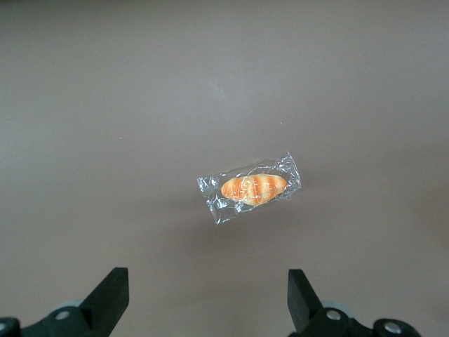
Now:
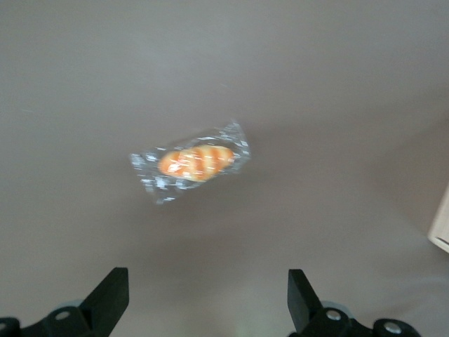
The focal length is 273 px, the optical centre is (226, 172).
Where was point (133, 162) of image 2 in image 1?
[200, 185]
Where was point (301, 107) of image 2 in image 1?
[349, 144]
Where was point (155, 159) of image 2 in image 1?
[218, 183]
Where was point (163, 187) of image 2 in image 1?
[223, 208]
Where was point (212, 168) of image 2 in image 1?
[268, 194]
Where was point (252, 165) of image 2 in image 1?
[303, 194]
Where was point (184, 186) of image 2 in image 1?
[241, 209]
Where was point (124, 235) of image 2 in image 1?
[184, 250]
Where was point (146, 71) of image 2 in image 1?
[218, 110]
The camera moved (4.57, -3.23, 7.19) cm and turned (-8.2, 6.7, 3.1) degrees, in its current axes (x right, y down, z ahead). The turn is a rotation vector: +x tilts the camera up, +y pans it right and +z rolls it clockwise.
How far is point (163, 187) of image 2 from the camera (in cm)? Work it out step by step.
Match in image 1: (223, 208)
Lens distortion: small
With the camera's turn undone = (223, 208) rotated by (8.2, -6.7, -3.1) degrees = (192, 170)
Parallax in x = 192 - 163 = 29 px
Pixels from centre = 192 - 226 = -34 px
Depth = (focal length × move right - pixels from centre × move ahead) / parallax = (273 × 4.57 - (-34) × 7.19) / 29 = (1247.61 - (-244.46)) / 29 = 1492.07 / 29 = 51.5 cm
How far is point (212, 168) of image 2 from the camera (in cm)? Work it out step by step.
Match in image 1: (268, 194)
Lens distortion: small
With the camera's turn undone = (268, 194) rotated by (8.2, -6.7, -3.1) degrees = (236, 153)
Parallax in x = 236 - 212 = 24 px
Pixels from centre = 236 - 226 = 10 px
Depth = (focal length × move right - pixels from centre × move ahead) / parallax = (273 × 4.57 - 10 × 7.19) / 24 = (1247.61 - 71.9) / 24 = 1175.71 / 24 = 49.0 cm
